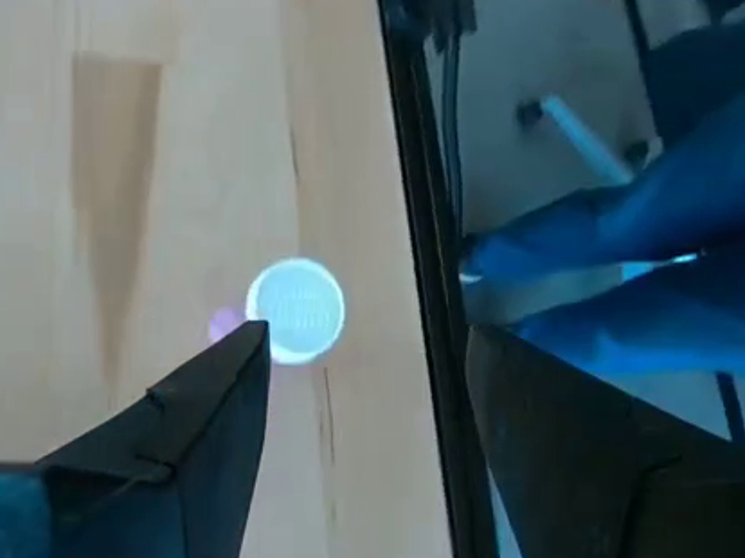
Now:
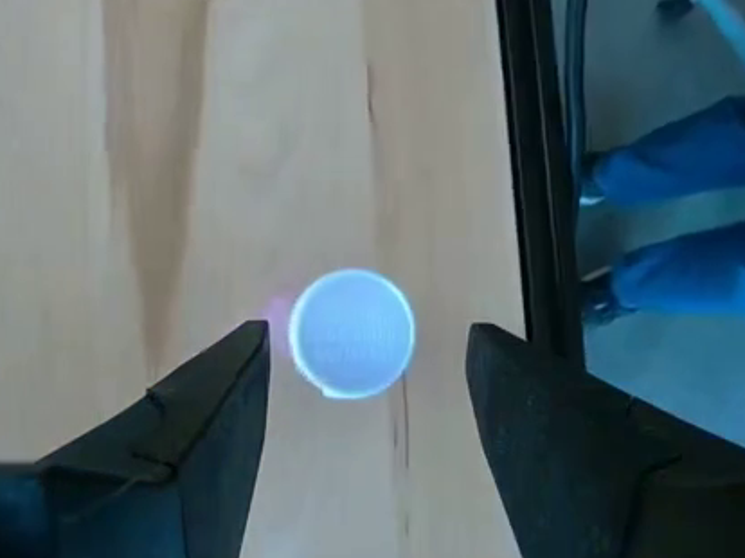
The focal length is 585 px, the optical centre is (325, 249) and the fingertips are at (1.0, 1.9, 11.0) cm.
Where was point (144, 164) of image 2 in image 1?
[105, 198]
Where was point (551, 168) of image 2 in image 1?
[439, 229]
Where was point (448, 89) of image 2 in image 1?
[356, 151]
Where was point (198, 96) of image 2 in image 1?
[152, 143]
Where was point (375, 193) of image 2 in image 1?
[300, 225]
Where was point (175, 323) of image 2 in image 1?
[130, 334]
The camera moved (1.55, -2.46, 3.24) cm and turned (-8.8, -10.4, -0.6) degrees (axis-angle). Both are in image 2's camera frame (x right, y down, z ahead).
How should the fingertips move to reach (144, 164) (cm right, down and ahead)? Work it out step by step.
Match in image 1: (105, 198)
Lens distortion: small
Without the rotation = (105, 198) rotated by (8.8, 10.4, 0.6) degrees = (217, 108)
Parallax in x = 217 - 144 = 73 px
Pixels from centre = 217 - 325 = -108 px
Depth = (focal length * move right - pixels from centre * move ahead) / parallax = (585 * 1.55 - (-108) * 3.24) / 73 = (906.75 - (-349.92)) / 73 = 1256.67 / 73 = 17.2 cm
Right of the camera = (x - centre x) * depth / focal length = (144 - 325) * 17.2 / 585 = -5.3 cm
Down from the camera = (y - centre y) * depth / focal length = (164 - 249) * 17.2 / 585 = -2.5 cm
From the fingertips = (right, down, depth) - fingertips = (-5.3, -2.5, 17.2) - (1.0, 1.9, 11.0) = (-6.3, -4.4, 6.2) cm
If I closed now, would that point be between the fingertips? no
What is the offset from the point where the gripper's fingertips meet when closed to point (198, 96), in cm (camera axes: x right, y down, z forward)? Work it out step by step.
Match in image 1: (152, 143)
Lens distortion: small
Without the rotation = (152, 143) rotated by (8.8, 10.4, 0.6) degrees = (260, 51)
Parallax in x = 260 - 198 = 62 px
Pixels from centre = 260 - 325 = -65 px
Depth = (focal length * move right - pixels from centre * move ahead) / parallax = (585 * 1.55 - (-65) * 3.24) / 62 = (906.75 - (-210.6)) / 62 = 1117.35 / 62 = 18.0 cm
Right of the camera = (x - centre x) * depth / focal length = (198 - 325) * 18.0 / 585 = -3.9 cm
Down from the camera = (y - centre y) * depth / focal length = (96 - 249) * 18.0 / 585 = -4.7 cm
From the fingertips = (right, down, depth) - fingertips = (-3.9, -4.7, 18.0) - (1.0, 1.9, 11.0) = (-4.9, -6.6, 7.0) cm
If I closed now, would that point be between the fingertips? no
